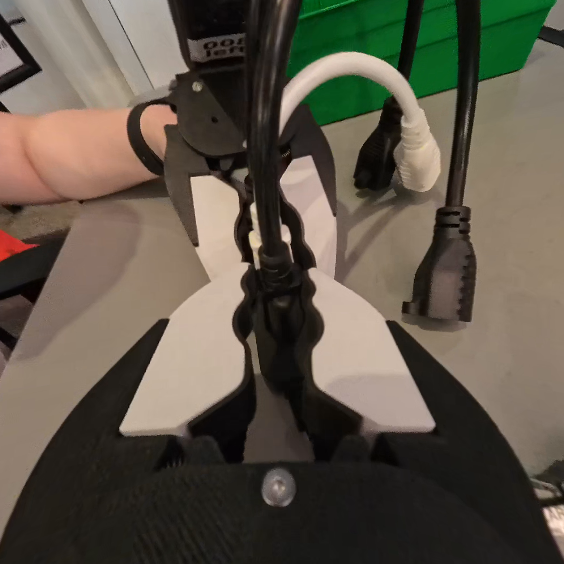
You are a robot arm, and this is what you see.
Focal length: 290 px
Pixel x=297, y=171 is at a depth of 178 millimeters.
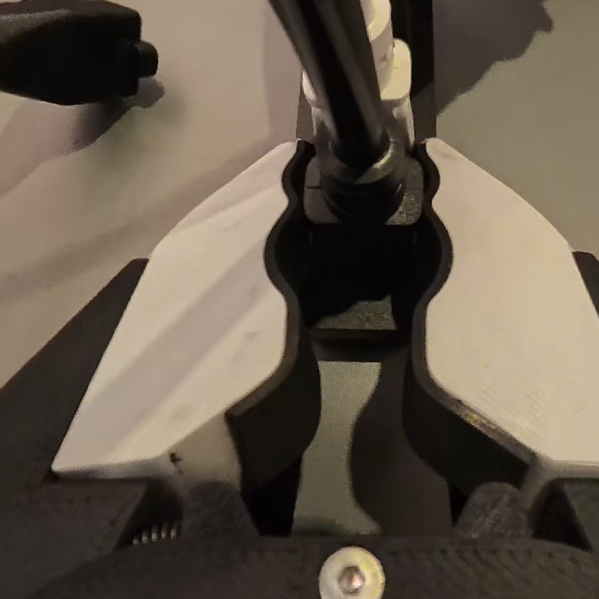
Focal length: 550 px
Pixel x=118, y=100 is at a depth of 182 millimeters.
